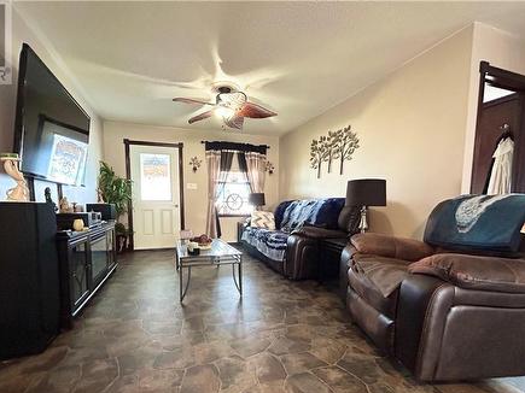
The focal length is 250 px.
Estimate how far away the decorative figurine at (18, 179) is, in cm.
158.7
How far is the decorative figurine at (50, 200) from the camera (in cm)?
217.6
